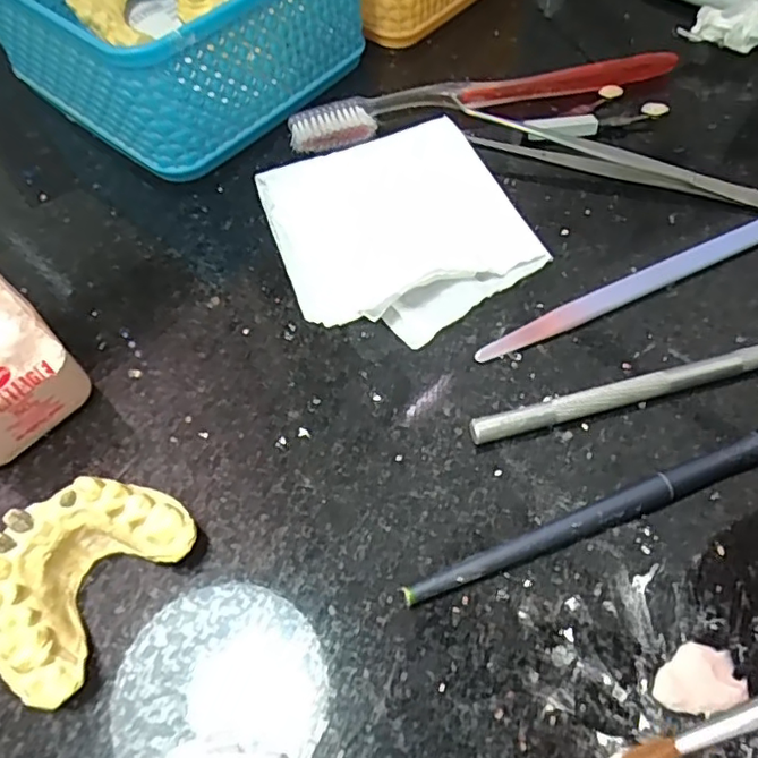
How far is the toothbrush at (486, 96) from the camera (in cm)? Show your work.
Edge pixels: (290, 135), (673, 54)
True span across the view: about 18.2 cm
Span in pixels = sqrt((673 - 290)^2 + (135 - 54)^2) = 391 px
Focal length: about 660 px
Distance = focal length * true span / span in pixels = 660 * 18.2 / 391 = 30.7 cm
